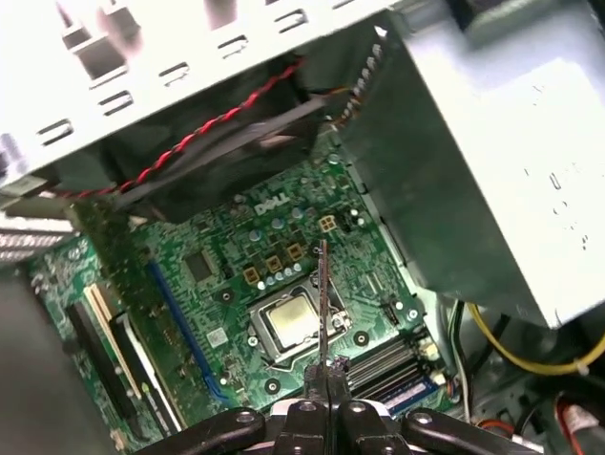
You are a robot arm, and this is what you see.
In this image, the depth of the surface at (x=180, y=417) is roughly 0.20 m.
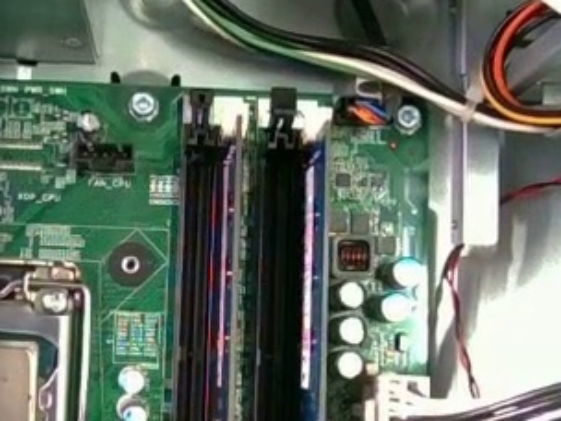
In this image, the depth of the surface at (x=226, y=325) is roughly 0.19 m.
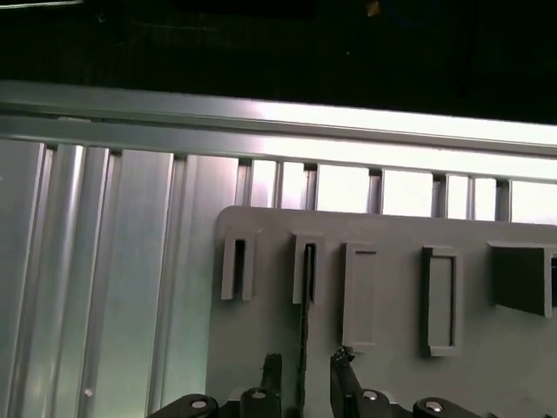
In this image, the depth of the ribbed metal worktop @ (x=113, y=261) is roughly 0.20 m.
